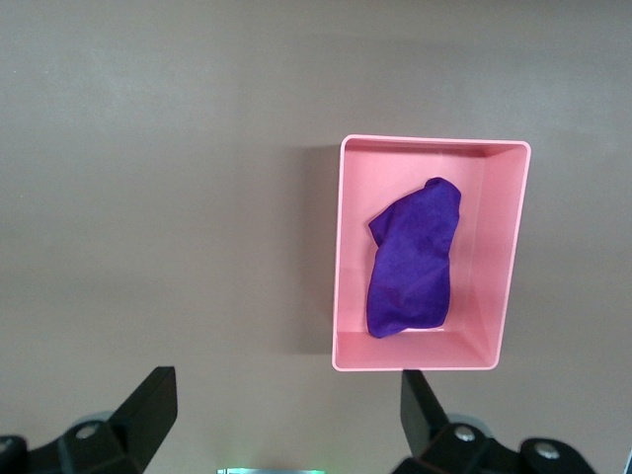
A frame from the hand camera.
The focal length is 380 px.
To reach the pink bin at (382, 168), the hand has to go right.
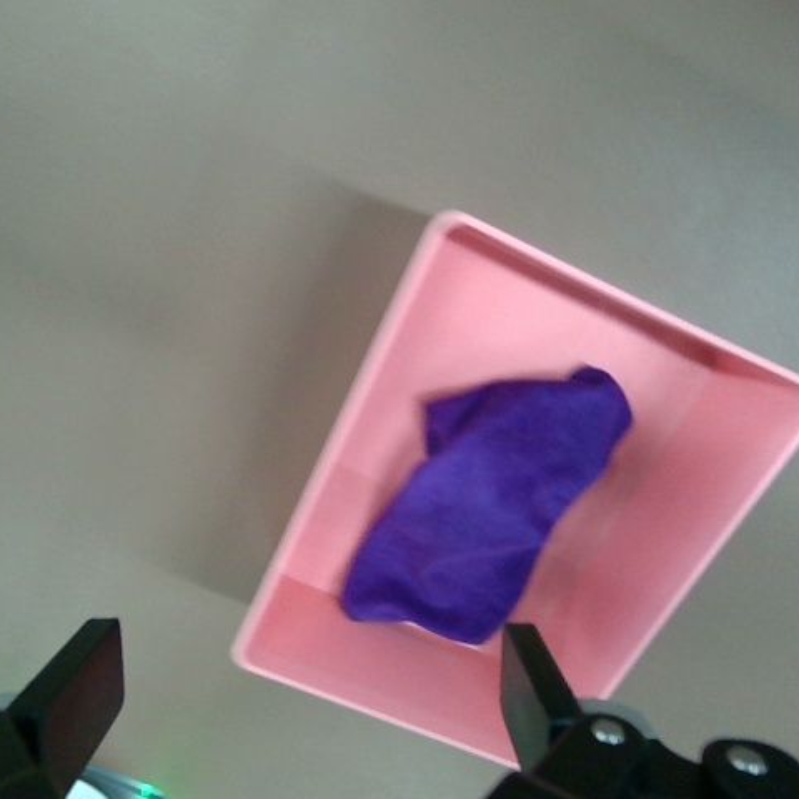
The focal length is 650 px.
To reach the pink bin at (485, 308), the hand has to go right.
